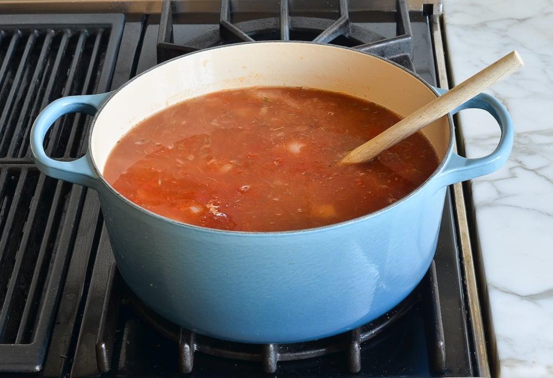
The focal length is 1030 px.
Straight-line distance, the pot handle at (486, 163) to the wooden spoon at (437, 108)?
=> 2.3 in
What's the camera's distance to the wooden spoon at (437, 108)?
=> 31.0 in
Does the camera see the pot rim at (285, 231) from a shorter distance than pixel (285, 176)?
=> yes
